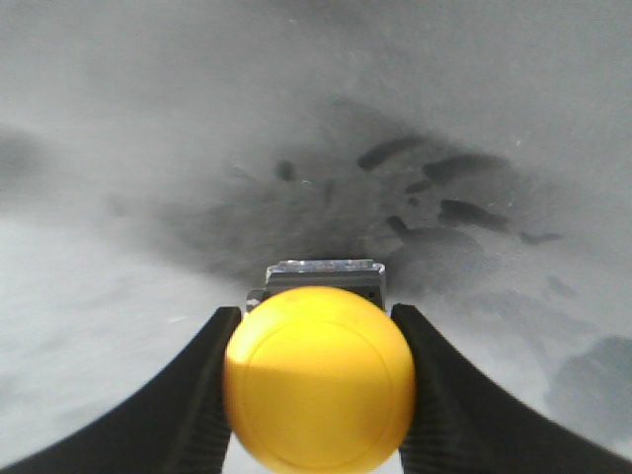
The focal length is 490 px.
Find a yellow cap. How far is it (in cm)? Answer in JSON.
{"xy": [318, 379], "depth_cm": 9.4}
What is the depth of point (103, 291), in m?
0.18
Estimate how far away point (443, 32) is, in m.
0.18
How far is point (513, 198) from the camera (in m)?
0.18
